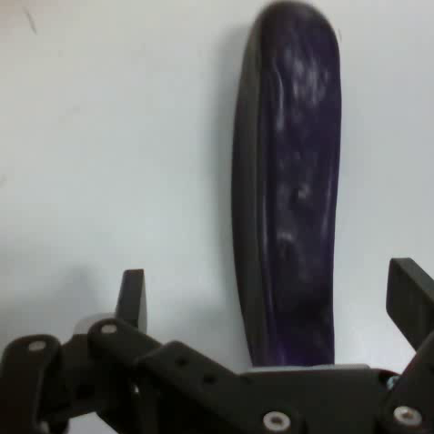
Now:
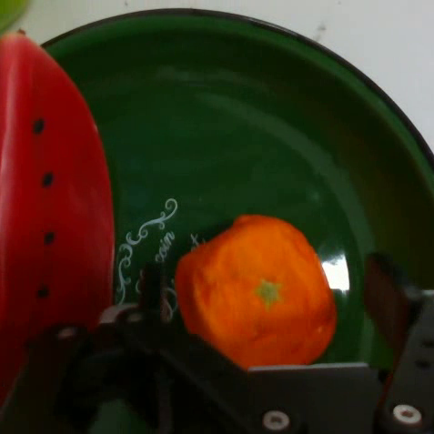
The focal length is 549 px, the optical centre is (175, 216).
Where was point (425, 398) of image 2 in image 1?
on the gripper
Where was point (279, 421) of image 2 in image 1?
on the gripper
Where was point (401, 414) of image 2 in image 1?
on the gripper
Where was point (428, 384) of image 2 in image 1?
on the gripper
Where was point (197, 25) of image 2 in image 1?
out of view
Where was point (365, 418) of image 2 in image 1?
on the gripper
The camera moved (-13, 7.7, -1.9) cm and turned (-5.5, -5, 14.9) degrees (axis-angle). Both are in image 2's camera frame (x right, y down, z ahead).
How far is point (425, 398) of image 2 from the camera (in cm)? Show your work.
Match in image 1: it moves with the camera, so can't triangulate
Depth ≈ 9.7 cm
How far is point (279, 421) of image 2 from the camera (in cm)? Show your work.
Match in image 1: it moves with the camera, so can't triangulate
Depth ≈ 9.4 cm
